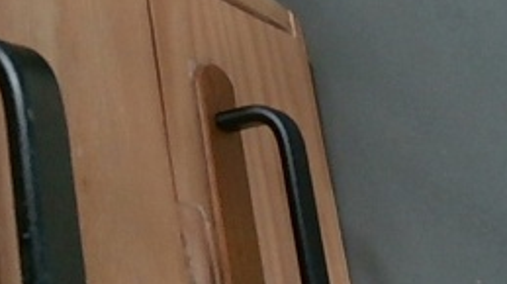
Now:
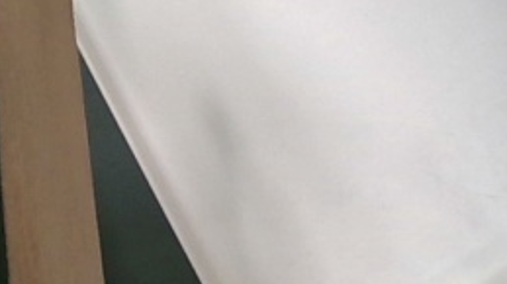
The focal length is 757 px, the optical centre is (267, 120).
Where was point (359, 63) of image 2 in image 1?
out of view
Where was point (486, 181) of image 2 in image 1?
out of view
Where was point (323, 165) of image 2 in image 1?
out of view
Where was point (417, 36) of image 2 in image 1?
out of view
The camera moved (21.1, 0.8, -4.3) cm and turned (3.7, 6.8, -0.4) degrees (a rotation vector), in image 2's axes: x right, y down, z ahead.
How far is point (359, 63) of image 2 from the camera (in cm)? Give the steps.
Match in image 1: out of view, so can't triangulate
Depth ≈ 38.4 cm
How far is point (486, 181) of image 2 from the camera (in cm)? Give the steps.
Match in image 1: out of view, so can't triangulate
Depth ≈ 35.6 cm
